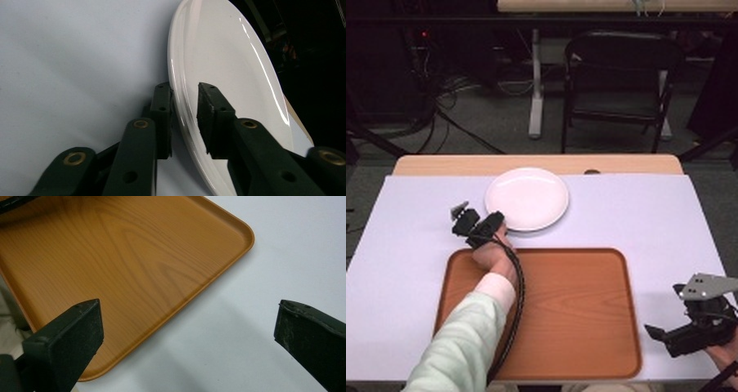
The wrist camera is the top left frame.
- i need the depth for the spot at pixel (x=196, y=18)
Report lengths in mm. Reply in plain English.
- The spot at pixel (x=196, y=18) sits about 146 millimeters away.
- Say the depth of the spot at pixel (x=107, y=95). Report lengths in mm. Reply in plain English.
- About 86 millimeters from the camera.
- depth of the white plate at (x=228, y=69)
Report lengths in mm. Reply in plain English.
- Its depth is about 169 millimeters.
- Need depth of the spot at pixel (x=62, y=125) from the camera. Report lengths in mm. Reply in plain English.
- Depth: 70 millimeters.
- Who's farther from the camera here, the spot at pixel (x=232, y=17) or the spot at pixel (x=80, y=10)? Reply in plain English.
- The spot at pixel (x=232, y=17) is more distant.
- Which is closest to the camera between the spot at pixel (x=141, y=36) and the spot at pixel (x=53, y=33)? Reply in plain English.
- the spot at pixel (x=53, y=33)
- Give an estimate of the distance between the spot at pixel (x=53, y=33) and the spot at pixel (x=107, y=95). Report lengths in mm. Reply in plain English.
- approx 35 millimeters
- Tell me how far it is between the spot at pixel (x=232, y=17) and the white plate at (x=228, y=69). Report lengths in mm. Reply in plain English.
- ~63 millimeters
